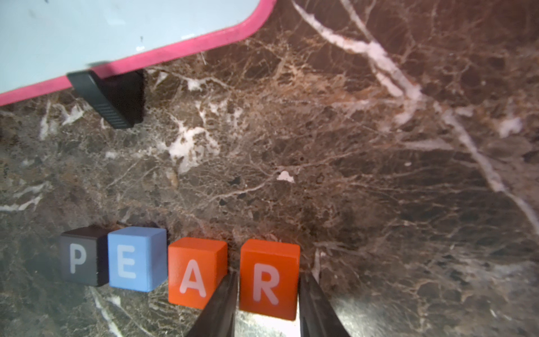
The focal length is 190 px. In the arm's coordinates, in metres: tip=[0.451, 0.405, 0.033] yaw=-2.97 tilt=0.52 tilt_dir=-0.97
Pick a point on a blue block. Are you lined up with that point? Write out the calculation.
Blue block: at (137, 245)
Going straight down, the gripper lands at: (267, 281)
Error right in the picture: about -0.075 m
Error up in the picture: about 0.012 m
Picture right, in the arm's axes = (cos(yaw), sin(yaw)) = (cos(-2.97), sin(-2.97)) = (-0.985, -0.171)
Picture up, in the arm's axes = (-sin(yaw), cos(yaw)) = (0.171, -0.985)
Move = error right * picture right + error up * picture up = -0.075 * (-0.985, -0.171) + 0.012 * (0.171, -0.985) = (0.076, 0.001) m
New position = tip + move = (0.451, 0.405) + (0.076, 0.001) = (0.527, 0.406) m
Distance to move = sqrt(0.076^2 + 0.001^2) = 0.076 m
Lined up (within 0.02 m)? 0.076 >= 0.02, so no
